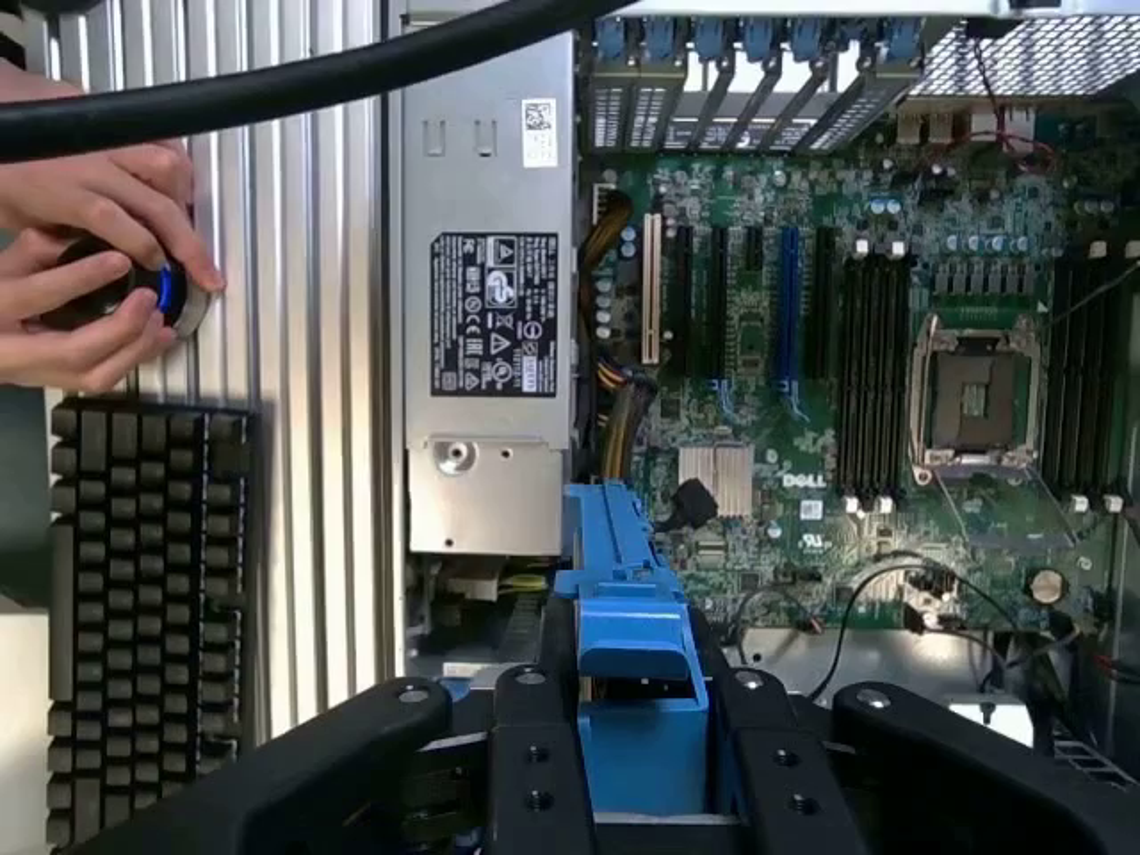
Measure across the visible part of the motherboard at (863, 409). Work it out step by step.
Real span ≈ 26.0 cm
Opposite edges: (863, 145), (863, 576)
Span in the image = 576 - 145 = 431 px
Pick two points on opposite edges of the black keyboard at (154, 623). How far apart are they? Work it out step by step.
Real span ≈ 12.0 cm
Opposite edges: (51, 622), (242, 625)
Span in the image = √((242 - 51)² + (625 - 622)²) = 191 px
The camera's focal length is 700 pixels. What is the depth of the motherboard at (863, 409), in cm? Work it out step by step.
Distance from the camera = focal length · real span / span in the image = 700 · 26.0 / 431 = 42.2 cm
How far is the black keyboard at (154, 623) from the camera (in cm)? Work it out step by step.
Distance from the camera = focal length · real span / span in the image = 700 · 12.0 / 191 = 44.0 cm
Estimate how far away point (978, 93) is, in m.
0.369
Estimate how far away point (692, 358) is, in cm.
42.2
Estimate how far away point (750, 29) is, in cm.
28.5
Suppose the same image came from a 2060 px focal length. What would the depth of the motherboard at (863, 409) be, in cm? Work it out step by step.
Distance from the camera = focal length · real span / span in the image = 2060 · 26.0 / 431 = 124.3 cm
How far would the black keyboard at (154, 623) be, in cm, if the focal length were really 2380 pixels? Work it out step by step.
Distance from the camera = focal length · real span / span in the image = 2380 · 12.0 / 191 = 149.5 cm
